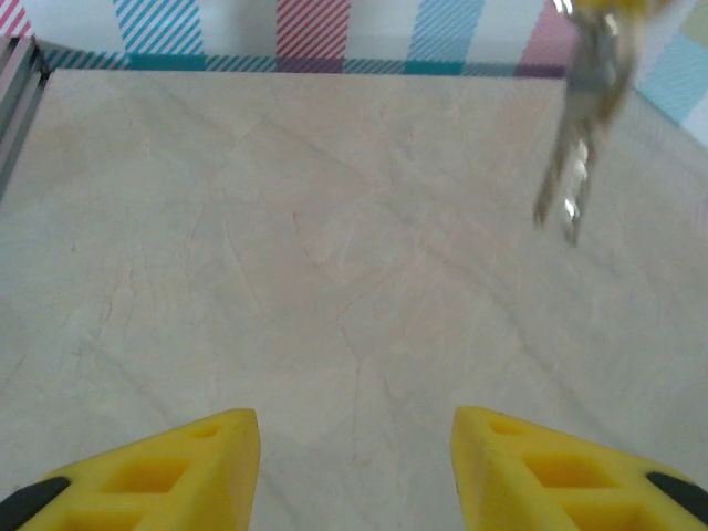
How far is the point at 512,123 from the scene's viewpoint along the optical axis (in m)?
0.487

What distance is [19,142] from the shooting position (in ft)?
1.186

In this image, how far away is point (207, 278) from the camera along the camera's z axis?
0.978 ft

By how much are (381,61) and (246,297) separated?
42.6cm

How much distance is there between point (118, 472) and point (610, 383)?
0.308m

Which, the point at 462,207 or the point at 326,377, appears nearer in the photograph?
the point at 326,377

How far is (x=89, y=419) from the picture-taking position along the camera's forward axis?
229mm

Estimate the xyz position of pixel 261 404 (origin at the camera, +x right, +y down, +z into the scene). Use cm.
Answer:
(-5.0, 7.8, 24.7)

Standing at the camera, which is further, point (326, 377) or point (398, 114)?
point (398, 114)

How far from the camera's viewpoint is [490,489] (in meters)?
0.071

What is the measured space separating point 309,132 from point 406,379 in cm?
26.5

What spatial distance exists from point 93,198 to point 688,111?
0.655 meters

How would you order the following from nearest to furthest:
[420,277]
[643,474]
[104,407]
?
[643,474] < [104,407] < [420,277]

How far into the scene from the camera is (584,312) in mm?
323

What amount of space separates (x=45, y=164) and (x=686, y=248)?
0.553 m

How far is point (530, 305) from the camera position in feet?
1.049

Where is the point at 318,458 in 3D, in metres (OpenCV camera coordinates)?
(-0.017, 0.103, 0.233)

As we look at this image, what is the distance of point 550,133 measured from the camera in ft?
1.590

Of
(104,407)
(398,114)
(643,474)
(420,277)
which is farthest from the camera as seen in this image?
(398,114)

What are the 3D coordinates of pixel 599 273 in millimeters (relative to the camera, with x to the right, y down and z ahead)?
(203, 6, 351)

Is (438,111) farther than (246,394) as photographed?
Yes

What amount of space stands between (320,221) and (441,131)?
0.642 feet

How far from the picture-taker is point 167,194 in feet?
1.131
